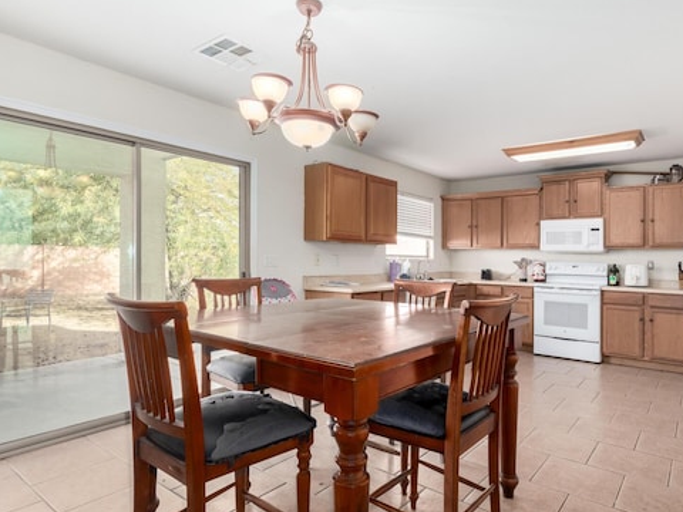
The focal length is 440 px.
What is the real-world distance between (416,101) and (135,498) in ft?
9.88

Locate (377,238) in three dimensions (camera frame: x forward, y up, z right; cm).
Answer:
(481, 20, 41)

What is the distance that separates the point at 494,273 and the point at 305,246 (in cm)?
323

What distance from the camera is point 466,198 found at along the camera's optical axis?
20.5 feet

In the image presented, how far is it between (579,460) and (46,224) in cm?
358

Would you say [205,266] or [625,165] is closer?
[205,266]

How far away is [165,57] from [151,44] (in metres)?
0.17

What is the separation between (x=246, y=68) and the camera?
2.96 metres

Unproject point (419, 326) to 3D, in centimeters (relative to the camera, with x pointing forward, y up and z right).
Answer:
(189, -31, 34)

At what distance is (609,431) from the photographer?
113 inches

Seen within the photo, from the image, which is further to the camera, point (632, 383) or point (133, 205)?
point (632, 383)

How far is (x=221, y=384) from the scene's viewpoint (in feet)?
12.4

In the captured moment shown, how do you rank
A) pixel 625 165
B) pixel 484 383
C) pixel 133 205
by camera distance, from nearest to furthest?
pixel 484 383 < pixel 133 205 < pixel 625 165

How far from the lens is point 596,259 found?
5.30 meters

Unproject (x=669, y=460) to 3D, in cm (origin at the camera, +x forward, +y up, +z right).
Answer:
(243, -121, 194)

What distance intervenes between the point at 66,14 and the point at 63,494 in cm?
242

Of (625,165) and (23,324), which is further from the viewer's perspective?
(625,165)

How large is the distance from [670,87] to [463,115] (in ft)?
4.94

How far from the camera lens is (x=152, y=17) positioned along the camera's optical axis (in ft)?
7.85

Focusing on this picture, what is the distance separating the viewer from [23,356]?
9.63 feet

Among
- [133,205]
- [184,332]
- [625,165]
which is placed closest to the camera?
[184,332]

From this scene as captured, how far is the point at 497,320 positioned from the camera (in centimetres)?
162

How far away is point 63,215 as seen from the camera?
305 centimetres
